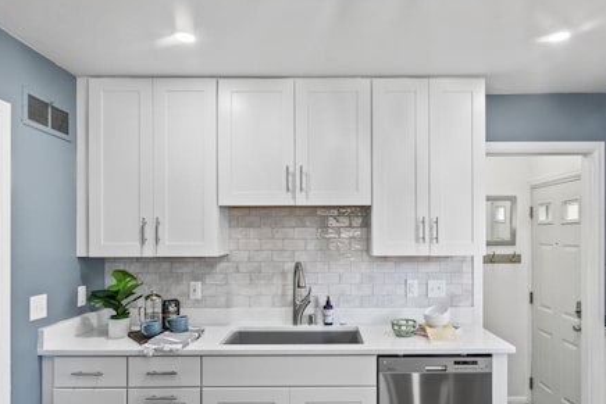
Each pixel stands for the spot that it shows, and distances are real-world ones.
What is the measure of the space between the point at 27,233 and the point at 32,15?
3.37ft

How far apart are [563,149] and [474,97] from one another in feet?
2.80

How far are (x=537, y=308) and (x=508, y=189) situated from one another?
1071 millimetres

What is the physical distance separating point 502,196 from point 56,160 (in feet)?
11.3

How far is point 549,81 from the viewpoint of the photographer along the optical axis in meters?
2.98

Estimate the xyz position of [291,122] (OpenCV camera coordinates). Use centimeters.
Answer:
(-7, -47, 292)

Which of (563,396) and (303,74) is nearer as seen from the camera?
(303,74)

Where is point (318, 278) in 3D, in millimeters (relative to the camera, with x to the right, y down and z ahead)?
(111, 515, 3165)

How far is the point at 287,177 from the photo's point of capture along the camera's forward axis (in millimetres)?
2905

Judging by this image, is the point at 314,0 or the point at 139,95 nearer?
the point at 314,0

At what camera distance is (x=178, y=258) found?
320 cm

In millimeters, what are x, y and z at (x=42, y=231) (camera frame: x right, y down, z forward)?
(-1374, 160, 2596)

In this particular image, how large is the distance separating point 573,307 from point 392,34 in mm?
2508

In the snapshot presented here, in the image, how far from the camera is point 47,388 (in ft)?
8.24

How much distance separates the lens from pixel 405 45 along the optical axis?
8.07 feet

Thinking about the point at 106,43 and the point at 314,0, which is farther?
the point at 106,43

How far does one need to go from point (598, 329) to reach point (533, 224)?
1.21 m

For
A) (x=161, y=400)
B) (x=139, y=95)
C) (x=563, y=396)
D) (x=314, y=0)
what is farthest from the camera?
(x=563, y=396)

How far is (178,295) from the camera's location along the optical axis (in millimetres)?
3183

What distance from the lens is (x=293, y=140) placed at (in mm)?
2920

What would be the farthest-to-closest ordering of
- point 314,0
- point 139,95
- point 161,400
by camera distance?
point 139,95 → point 161,400 → point 314,0

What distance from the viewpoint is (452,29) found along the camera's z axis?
2270 mm

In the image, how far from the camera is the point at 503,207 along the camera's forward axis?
13.6ft
